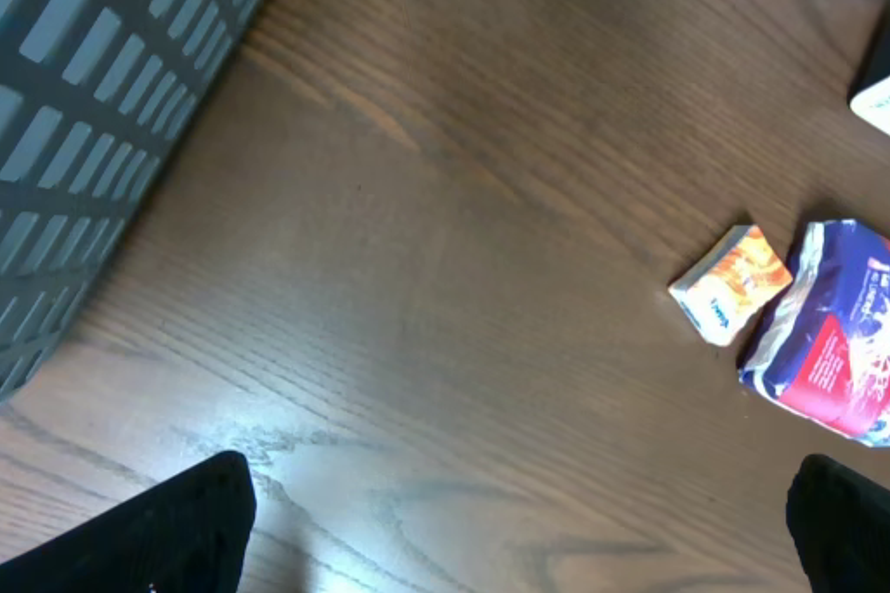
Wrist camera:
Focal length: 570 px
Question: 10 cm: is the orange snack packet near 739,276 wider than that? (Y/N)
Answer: N

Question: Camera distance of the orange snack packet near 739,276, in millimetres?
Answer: The camera is 383 mm from the orange snack packet near 739,276.

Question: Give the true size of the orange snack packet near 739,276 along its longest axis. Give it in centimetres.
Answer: Around 7.3 cm, longest side.

